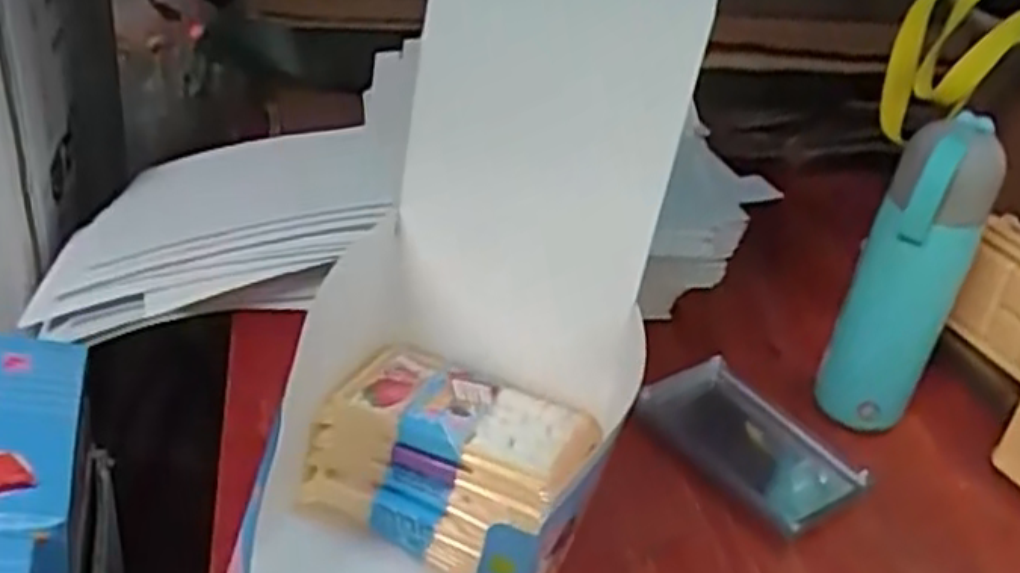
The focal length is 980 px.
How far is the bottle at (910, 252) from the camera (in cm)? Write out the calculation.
Edges: (977, 114), (848, 428)
Physical size ≈ 22.2 cm
Size in the image = √((977 - 848)² + (428 - 114)²) = 339 px
Depth = focal length × physical size / size in the image = 980 × 22.2 / 339 = 64.2 cm
